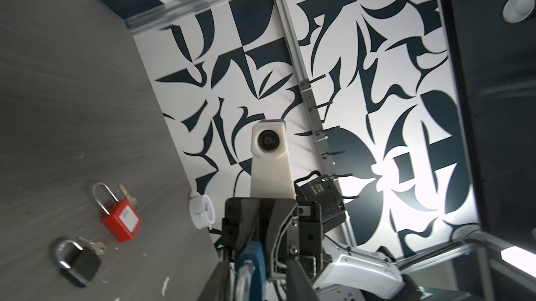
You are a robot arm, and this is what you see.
Prompt: I need to line up with the steel shackle at (243, 295). How far sideways? A rough figure will do. Use a full sentence.
Response: The side-to-side move that centers the gripper on the steel shackle at (243, 295) is 4 millimetres left.

